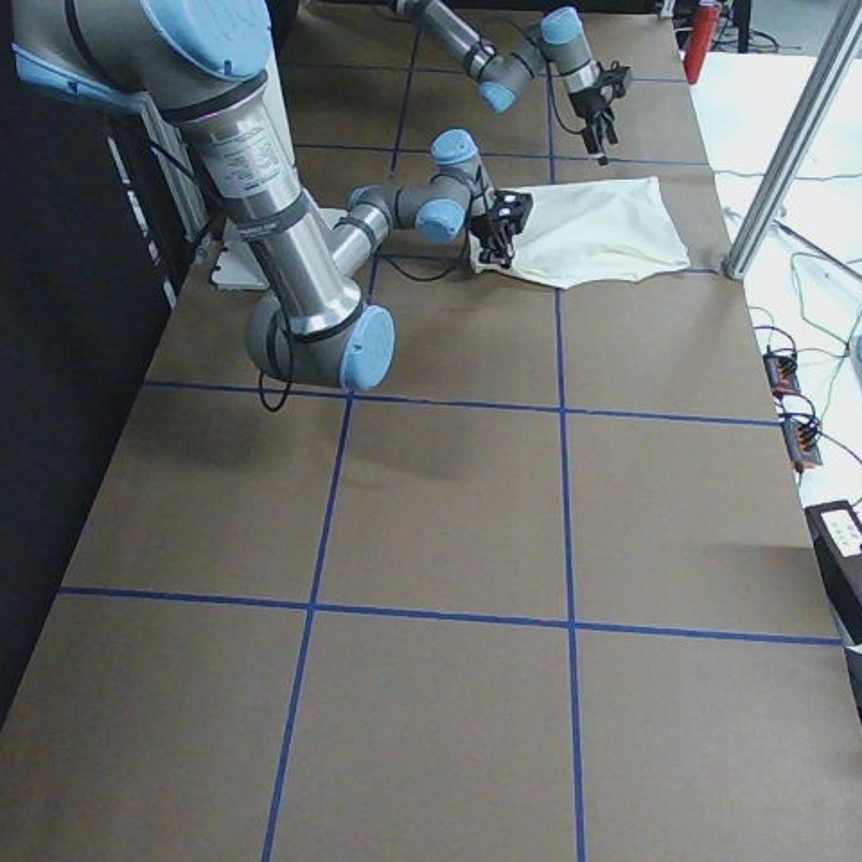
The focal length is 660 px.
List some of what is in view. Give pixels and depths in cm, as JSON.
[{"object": "red fire extinguisher", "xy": [704, 31], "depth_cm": 196.5}, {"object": "aluminium frame post", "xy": [791, 155], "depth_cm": 119.4}]
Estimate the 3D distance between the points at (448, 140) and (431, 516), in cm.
64.9
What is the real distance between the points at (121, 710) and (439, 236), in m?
0.884
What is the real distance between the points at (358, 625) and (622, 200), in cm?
113.4
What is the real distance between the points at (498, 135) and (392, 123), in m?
0.286
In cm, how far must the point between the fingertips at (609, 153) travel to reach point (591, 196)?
10.1
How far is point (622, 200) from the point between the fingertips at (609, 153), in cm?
11.0
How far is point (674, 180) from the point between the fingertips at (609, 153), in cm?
20.7
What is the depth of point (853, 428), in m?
1.338
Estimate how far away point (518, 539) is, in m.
1.085
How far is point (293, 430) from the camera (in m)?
1.206
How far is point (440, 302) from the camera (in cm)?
139.2
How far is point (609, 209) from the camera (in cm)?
152.5
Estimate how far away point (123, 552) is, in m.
1.064
